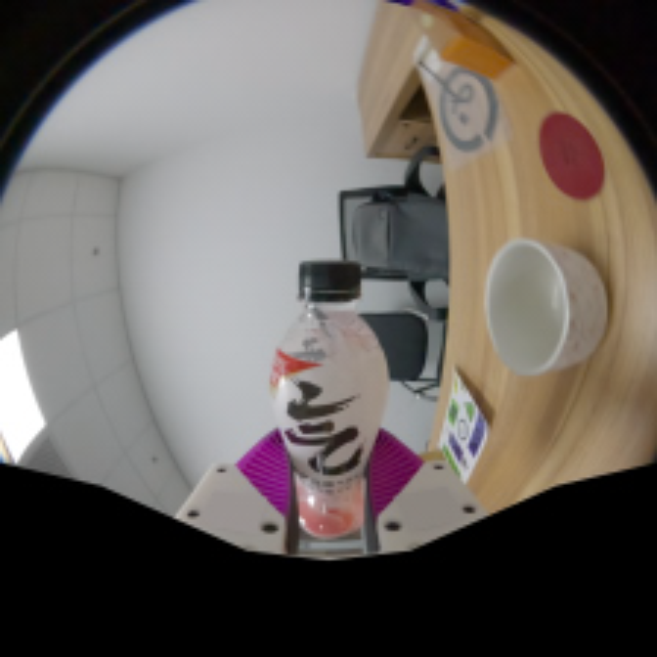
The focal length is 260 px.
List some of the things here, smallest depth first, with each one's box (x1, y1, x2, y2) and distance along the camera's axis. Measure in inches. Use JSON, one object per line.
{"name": "colorful printed card", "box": [440, 370, 487, 484], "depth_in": 14.3}
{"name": "black office chair", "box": [337, 147, 449, 323], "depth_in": 41.7}
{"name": "black office chair", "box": [361, 311, 446, 402], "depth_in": 50.0}

